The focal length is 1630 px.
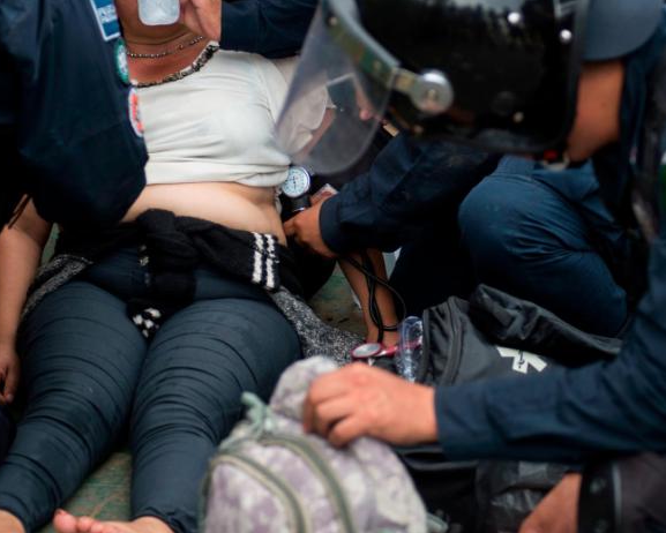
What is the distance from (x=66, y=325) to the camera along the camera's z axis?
3.51 metres

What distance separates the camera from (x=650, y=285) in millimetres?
2328

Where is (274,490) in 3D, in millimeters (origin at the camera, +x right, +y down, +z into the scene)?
(-84, 318, 2330)

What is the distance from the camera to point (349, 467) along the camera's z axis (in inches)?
93.4

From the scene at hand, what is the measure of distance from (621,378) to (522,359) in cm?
87

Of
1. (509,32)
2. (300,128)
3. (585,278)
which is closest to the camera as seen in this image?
(509,32)

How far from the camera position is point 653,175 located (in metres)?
2.40

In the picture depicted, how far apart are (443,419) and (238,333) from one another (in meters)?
1.19

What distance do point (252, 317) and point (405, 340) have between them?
390 mm

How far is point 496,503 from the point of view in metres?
3.04

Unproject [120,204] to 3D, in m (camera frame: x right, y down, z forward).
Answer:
(-0.41, -0.12, 3.13)

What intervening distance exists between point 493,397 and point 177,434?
3.39ft

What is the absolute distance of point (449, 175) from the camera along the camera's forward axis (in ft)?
11.8

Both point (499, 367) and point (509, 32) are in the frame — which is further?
point (499, 367)

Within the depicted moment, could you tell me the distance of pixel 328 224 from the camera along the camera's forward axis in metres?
3.71

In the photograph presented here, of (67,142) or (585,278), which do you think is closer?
(67,142)

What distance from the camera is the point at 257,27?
3.90 metres

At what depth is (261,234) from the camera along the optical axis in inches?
148

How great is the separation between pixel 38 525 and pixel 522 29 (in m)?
1.48

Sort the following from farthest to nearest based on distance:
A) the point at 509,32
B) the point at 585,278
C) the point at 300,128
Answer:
the point at 585,278
the point at 300,128
the point at 509,32

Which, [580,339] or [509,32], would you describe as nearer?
[509,32]

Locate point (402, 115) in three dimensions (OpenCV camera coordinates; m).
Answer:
(0.10, -0.23, 2.45)

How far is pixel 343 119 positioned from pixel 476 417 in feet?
2.22
